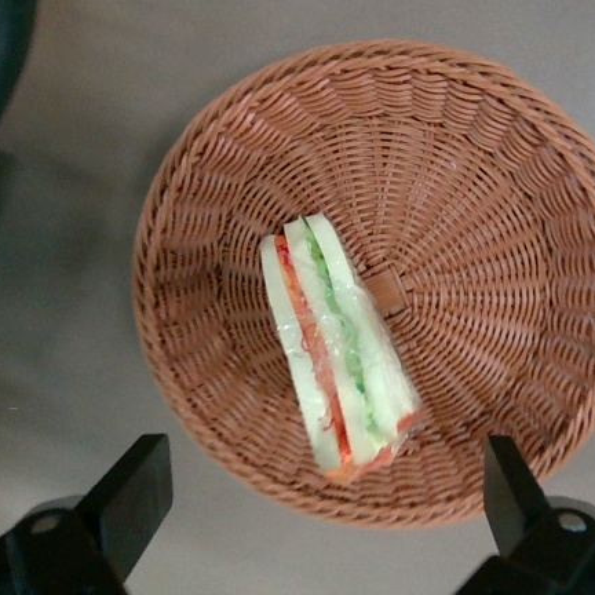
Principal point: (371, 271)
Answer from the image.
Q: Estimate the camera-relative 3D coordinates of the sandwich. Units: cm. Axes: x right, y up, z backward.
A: -1.6, -4.4, -27.1
